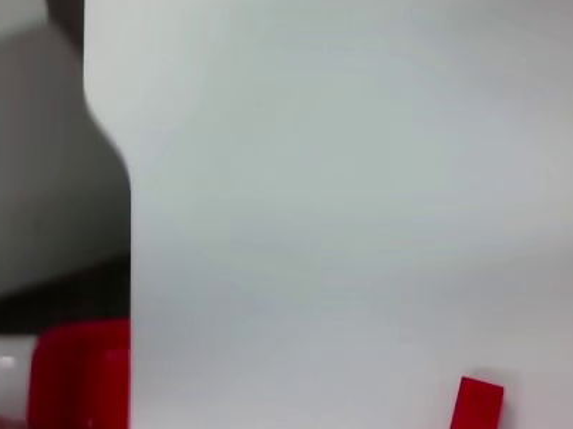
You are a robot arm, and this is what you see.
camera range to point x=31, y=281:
106.9 cm
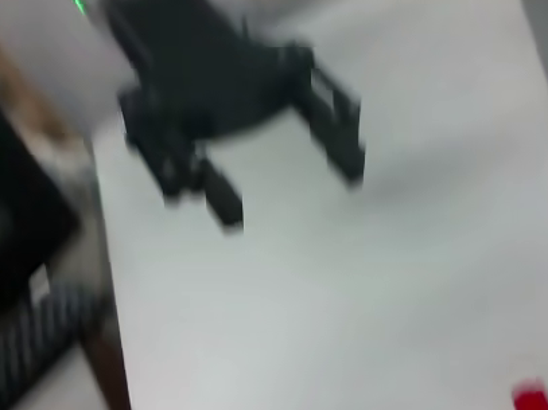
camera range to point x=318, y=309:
48.7 cm
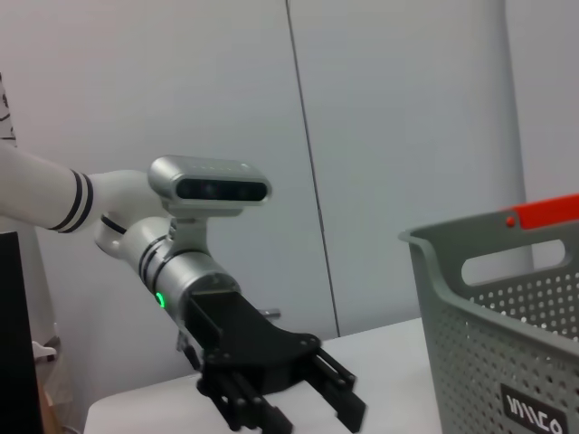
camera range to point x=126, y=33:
72.6 cm
